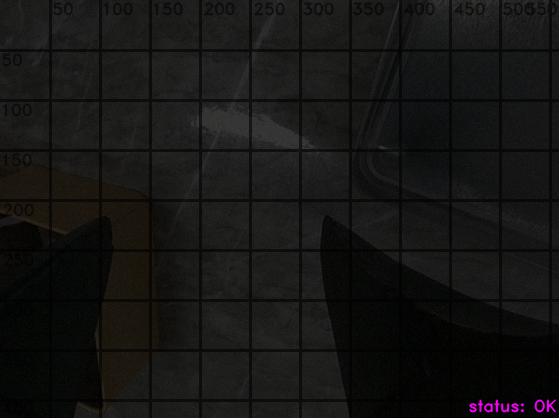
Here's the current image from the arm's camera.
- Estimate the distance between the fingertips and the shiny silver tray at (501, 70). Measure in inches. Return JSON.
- {"answer_in": 4.4}
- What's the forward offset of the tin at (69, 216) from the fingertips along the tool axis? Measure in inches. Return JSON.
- {"answer_in": 1.7}
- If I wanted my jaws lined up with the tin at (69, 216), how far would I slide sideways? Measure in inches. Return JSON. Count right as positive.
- {"right_in": -2.8}
